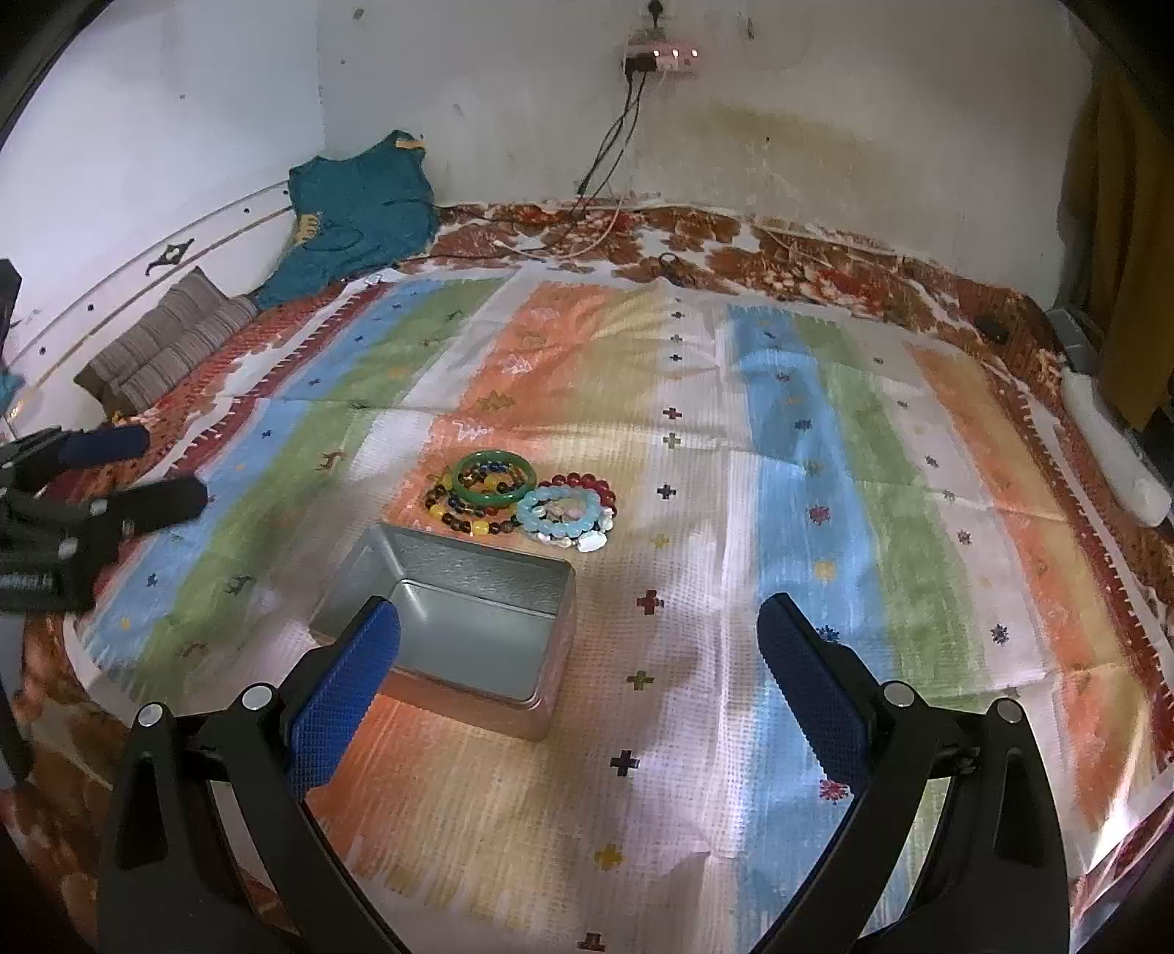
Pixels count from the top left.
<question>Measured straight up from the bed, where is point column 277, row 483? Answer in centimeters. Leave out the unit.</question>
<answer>0.0</answer>
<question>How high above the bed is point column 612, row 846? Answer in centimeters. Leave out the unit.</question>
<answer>1.5</answer>
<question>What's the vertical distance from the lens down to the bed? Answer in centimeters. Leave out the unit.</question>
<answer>27.8</answer>
